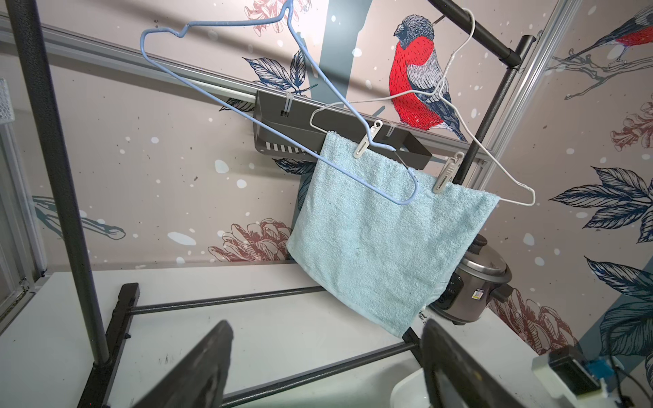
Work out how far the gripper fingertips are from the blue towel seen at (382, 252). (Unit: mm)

387 mm.

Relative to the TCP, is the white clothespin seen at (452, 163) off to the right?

Yes.

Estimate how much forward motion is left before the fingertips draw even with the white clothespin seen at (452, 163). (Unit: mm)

282 mm.

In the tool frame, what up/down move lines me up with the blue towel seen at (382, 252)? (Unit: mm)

Down: 210 mm.

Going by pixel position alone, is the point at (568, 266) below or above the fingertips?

Above.

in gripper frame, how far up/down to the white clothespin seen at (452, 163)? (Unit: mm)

Down: 27 mm.

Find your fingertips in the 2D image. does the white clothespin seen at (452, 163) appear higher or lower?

Higher.

